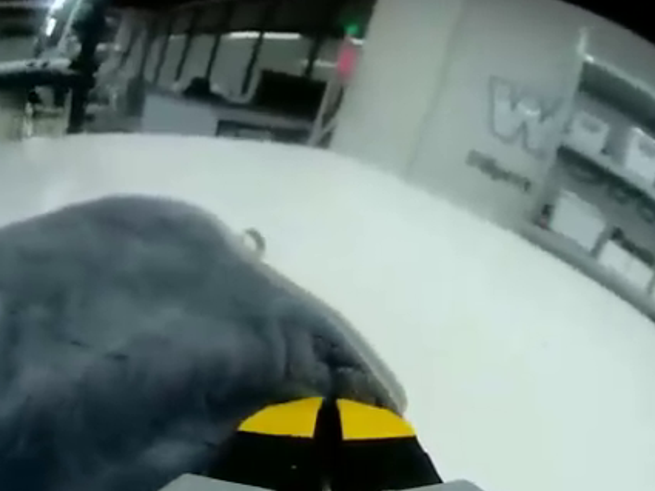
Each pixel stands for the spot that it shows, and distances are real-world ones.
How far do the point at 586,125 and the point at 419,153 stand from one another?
1.342m

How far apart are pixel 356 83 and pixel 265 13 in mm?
2301

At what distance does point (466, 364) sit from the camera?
19.2 centimetres

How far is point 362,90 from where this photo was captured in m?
2.410

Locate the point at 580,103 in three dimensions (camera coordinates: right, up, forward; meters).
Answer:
(1.827, 1.027, 1.675)

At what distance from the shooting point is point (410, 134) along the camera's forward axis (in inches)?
91.82

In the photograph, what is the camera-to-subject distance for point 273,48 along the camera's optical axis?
139.65 inches

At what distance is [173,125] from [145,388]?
2382 millimetres

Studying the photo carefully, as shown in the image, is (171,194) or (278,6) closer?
(171,194)

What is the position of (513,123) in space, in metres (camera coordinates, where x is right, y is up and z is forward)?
(1.388, 0.906, 2.036)

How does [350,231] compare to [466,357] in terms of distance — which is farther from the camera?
[350,231]

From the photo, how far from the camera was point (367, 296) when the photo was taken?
0.236 m

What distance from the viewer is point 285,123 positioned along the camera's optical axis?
7.729ft

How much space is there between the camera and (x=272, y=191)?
0.404 meters

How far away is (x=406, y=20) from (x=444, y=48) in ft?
1.303

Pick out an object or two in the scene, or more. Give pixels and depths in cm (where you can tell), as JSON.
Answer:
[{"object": "small loop tag", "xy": [253, 242]}, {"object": "towel", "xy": [51, 362], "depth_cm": 8.0}]

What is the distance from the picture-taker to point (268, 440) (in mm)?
73
